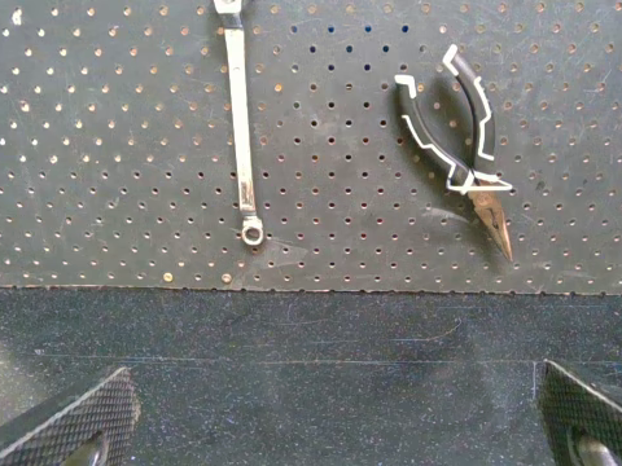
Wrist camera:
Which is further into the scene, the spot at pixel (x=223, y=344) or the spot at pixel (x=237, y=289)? I'd go with the spot at pixel (x=237, y=289).
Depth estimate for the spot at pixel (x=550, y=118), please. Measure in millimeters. The camera is 302 mm from the spot at pixel (x=550, y=118).
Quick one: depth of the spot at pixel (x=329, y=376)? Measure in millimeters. Close to 287 mm.
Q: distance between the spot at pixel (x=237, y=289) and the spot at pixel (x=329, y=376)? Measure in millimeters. Around 125 mm.
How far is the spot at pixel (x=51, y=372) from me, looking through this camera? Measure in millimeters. Around 299 mm.
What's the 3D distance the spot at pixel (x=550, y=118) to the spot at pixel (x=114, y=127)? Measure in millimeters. Roughly 329 mm.
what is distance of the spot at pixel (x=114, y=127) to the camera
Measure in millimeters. Depth: 329 mm.
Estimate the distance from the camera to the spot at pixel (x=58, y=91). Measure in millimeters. Around 322 mm.
